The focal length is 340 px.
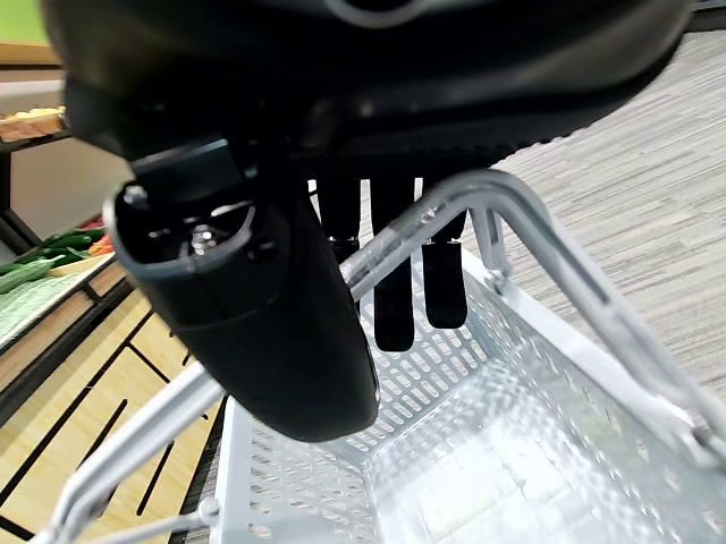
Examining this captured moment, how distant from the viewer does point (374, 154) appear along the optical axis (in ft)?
0.21

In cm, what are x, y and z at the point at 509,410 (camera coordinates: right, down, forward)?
(14.4, 12.5, 33.2)

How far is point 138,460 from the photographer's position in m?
0.11

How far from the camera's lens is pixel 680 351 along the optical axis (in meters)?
0.70

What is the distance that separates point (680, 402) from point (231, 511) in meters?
0.25

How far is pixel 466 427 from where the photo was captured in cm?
34.9

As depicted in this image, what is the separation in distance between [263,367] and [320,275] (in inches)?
0.79

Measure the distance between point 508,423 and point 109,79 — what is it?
14.42 inches

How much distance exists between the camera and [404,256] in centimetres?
9.6

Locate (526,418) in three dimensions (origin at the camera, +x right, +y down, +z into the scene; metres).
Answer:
(0.152, 0.126, 0.314)

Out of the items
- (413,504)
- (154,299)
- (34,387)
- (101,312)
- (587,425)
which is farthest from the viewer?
(101,312)

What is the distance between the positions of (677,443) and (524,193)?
0.294 ft

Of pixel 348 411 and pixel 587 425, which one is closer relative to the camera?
pixel 348 411

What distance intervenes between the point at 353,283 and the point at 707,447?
0.363ft

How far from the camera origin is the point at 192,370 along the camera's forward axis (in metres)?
0.10

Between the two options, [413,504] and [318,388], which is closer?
[318,388]

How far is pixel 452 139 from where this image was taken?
5.9 cm

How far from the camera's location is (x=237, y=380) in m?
0.06

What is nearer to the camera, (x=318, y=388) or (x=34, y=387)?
(x=318, y=388)

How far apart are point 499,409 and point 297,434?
1.039 ft

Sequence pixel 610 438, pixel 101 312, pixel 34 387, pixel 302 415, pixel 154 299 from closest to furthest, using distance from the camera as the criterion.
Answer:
pixel 154 299 < pixel 302 415 < pixel 610 438 < pixel 34 387 < pixel 101 312

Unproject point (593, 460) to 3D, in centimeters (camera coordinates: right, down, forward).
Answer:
(18.4, 14.2, 26.9)

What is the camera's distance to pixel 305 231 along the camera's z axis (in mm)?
59
